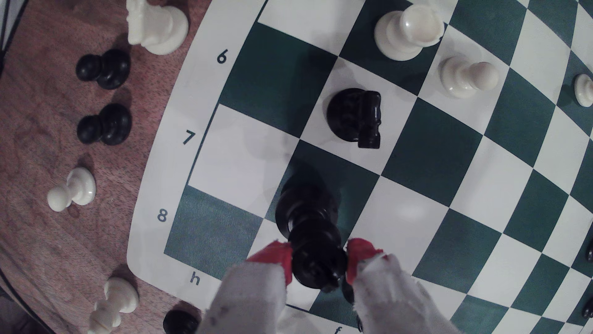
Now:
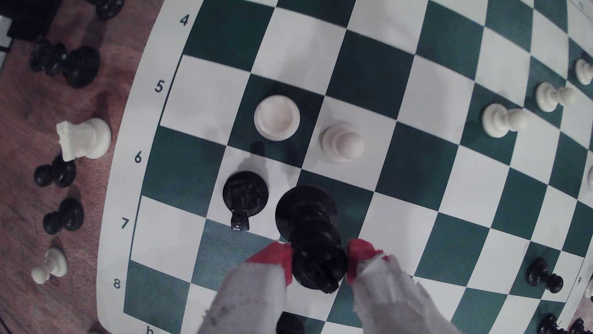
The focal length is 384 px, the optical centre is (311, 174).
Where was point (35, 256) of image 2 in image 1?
[52, 179]
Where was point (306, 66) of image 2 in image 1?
out of view
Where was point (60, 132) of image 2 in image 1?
[131, 7]
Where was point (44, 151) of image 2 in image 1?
[89, 46]
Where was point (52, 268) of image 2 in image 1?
[75, 193]
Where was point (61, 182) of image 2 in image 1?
[108, 82]
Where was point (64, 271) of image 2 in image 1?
[89, 198]
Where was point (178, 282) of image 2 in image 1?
[247, 217]
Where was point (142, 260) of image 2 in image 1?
[203, 186]
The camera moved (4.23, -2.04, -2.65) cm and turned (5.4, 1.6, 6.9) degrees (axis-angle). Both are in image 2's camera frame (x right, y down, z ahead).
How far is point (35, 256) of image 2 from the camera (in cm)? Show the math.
Match in image 1: (52, 179)
Lens distortion: too large to triangulate
Depth by eye ≈ 17.6 cm
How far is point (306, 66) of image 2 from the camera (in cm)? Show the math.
Match in image 1: out of view, so can't triangulate
Depth by eye ≈ 17.7 cm
